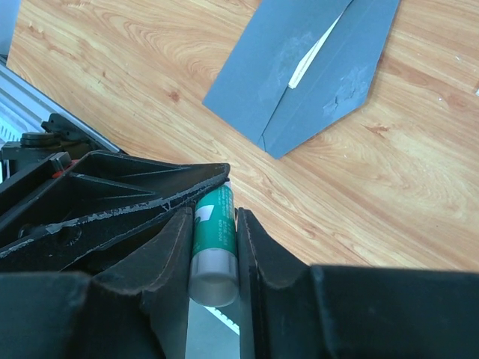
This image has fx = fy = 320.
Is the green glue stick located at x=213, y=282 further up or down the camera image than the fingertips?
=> Down.
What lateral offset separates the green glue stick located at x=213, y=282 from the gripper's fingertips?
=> 0.6 centimetres right.
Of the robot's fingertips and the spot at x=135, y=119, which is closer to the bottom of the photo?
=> The robot's fingertips.
